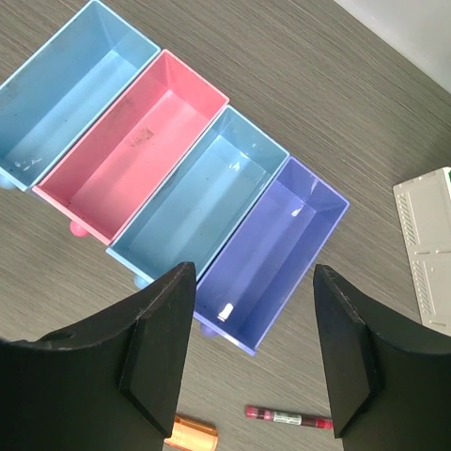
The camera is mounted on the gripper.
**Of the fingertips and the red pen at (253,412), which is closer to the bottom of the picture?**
The red pen at (253,412).

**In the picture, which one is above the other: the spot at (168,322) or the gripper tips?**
The gripper tips.

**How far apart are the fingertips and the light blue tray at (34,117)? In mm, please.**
Around 318 mm.

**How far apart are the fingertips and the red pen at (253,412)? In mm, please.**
Around 286 mm.

